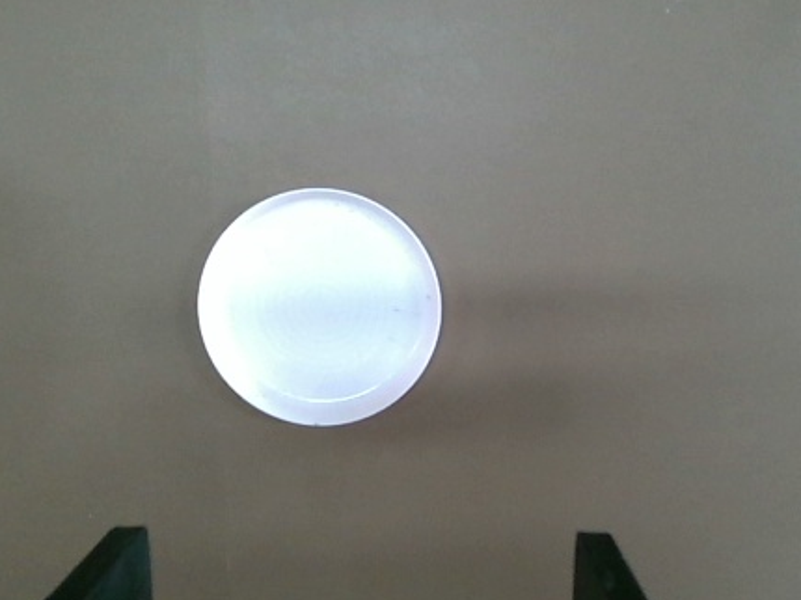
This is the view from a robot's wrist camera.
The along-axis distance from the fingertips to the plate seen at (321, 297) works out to 40.5 centimetres.
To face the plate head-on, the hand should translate 6.1 centimetres left and 0.5 centimetres up.
